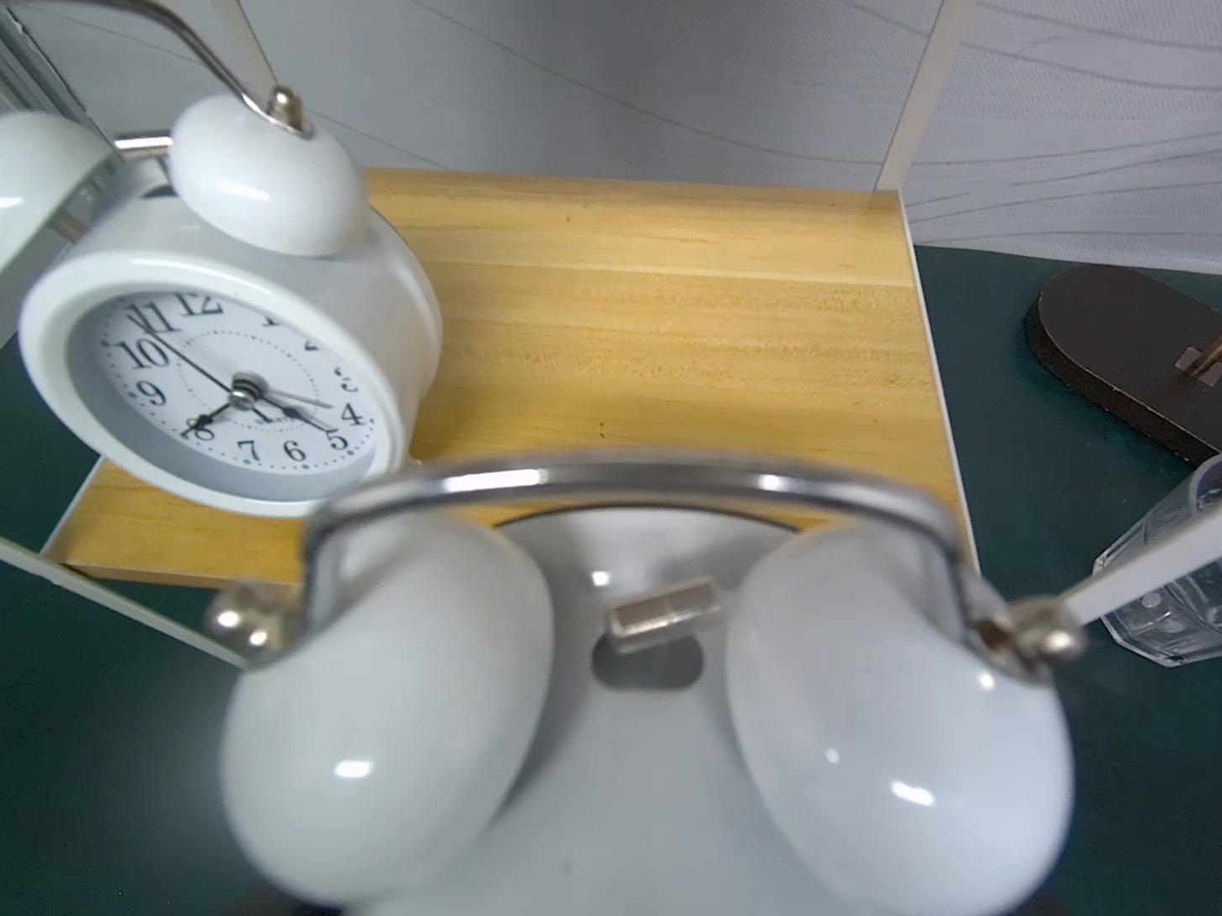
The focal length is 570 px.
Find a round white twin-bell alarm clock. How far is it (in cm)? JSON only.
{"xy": [233, 334], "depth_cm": 13.6}
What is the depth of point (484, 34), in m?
0.417
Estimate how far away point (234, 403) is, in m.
0.146
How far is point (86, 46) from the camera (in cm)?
46.8
